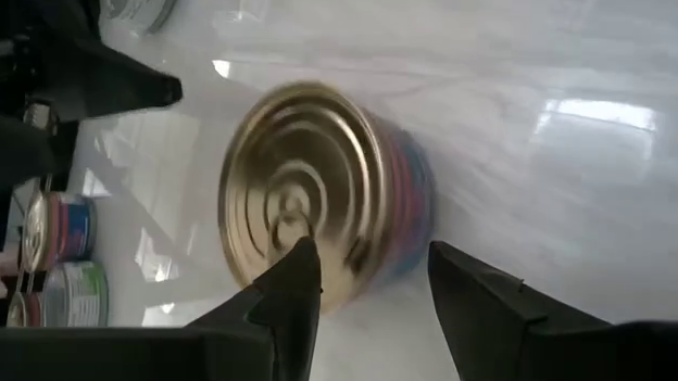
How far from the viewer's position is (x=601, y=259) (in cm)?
10.6

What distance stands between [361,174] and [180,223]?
19.7cm

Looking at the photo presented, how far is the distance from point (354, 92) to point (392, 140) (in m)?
0.053

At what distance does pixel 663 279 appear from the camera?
0.097 metres

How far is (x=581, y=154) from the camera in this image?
0.111 meters

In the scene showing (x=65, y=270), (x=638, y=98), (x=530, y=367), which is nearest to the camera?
(x=530, y=367)

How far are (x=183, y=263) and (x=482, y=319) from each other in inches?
9.28

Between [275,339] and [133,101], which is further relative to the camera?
[133,101]

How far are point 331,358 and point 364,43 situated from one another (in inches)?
5.99

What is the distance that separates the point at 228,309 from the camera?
64 mm

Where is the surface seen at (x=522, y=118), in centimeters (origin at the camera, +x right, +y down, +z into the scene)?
(6.5, -2.5, 12.3)

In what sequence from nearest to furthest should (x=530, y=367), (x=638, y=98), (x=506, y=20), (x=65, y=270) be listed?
(x=530, y=367)
(x=638, y=98)
(x=506, y=20)
(x=65, y=270)

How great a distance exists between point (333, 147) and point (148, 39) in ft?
0.993

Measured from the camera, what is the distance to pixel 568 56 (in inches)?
4.56

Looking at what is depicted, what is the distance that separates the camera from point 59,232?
350 millimetres

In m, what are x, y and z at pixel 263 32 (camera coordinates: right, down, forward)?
(-0.048, -0.100, 0.222)

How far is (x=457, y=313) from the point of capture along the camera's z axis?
0.084 m

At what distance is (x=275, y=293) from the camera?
7.0cm

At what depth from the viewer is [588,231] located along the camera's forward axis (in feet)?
0.355

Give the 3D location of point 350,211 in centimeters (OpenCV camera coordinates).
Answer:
(0.4, 0.7, 11.6)

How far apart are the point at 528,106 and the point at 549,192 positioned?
31mm

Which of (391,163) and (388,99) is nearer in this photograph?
(391,163)

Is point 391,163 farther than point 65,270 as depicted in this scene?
No
